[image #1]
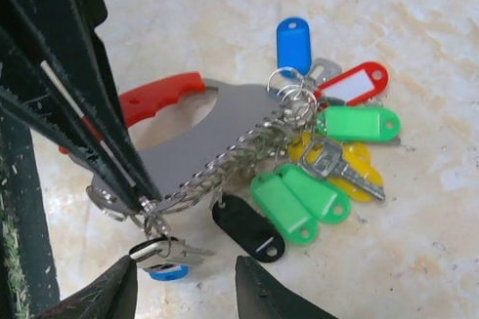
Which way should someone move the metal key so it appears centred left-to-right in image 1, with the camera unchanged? Right
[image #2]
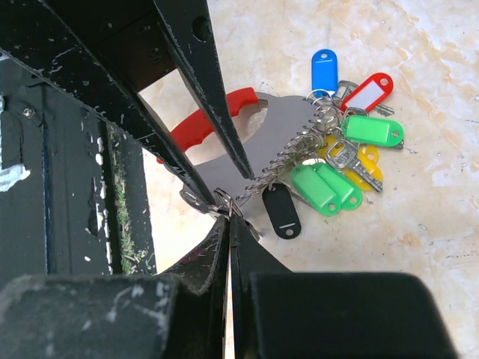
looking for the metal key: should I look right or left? Right
